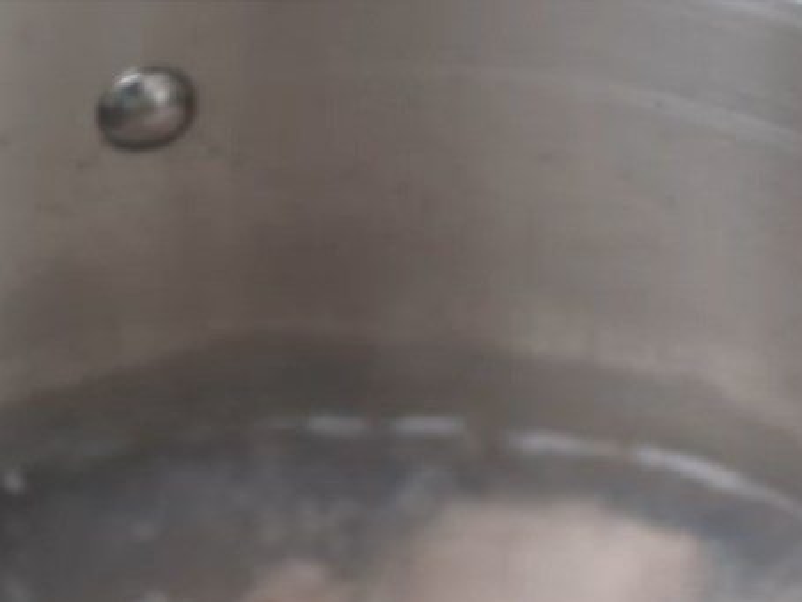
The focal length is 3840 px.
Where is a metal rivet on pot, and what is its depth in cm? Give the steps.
Position in the image: (146, 109)
Edges: (100, 128), (194, 87)
Size in the image = sqrt((194 - 100)**2 + (128 - 87)**2) = 103 px
Physical size ~ 1.4 cm
Depth = focal length * physical size / size in the image = 3840 * 1.4 / 103 = 52.2 cm
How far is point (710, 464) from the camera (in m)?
0.572
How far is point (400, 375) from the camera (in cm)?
57.4
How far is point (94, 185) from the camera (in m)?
0.543
